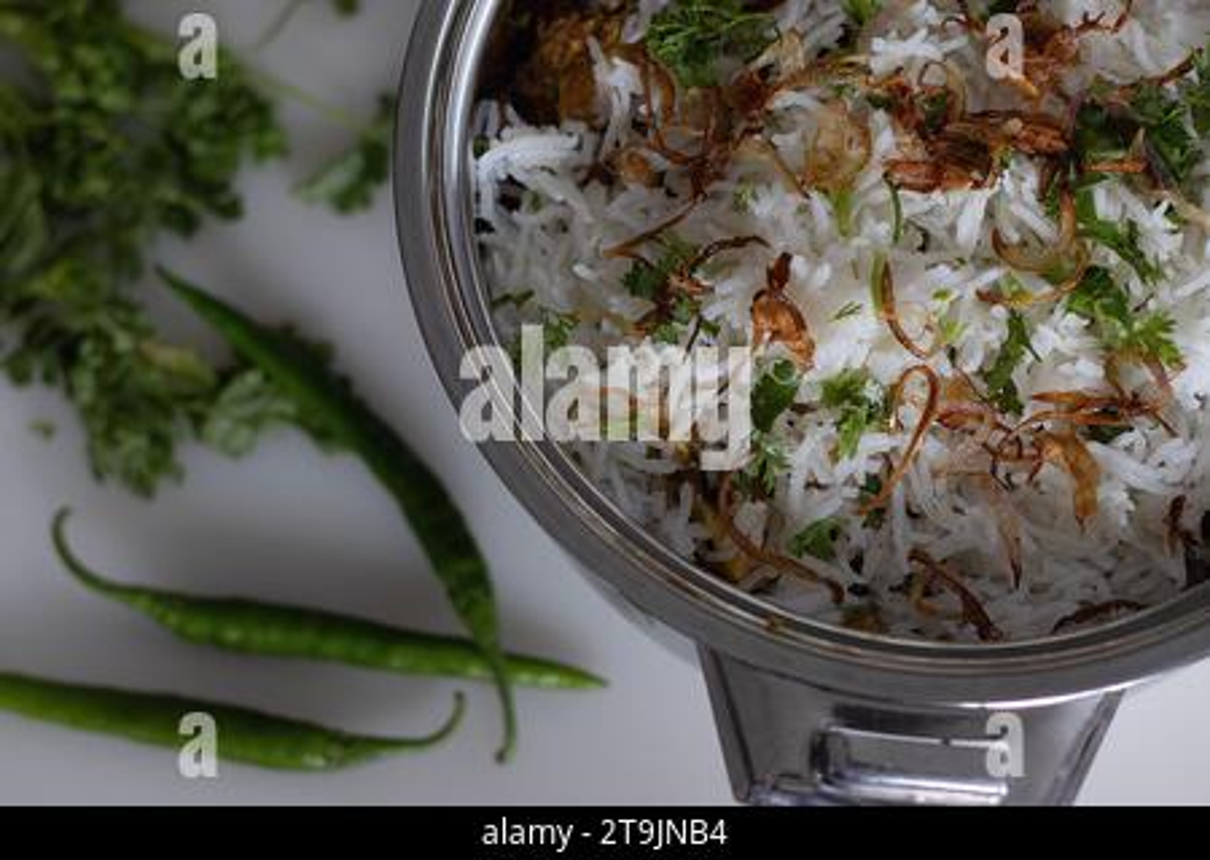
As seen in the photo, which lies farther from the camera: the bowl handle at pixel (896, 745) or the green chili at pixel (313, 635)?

The green chili.

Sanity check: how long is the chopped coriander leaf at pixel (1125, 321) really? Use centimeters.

About 2.0 centimeters.

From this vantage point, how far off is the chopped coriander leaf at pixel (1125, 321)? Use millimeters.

About 416 millimeters.

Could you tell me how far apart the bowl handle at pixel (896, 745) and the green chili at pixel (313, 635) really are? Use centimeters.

About 13.6 centimeters.

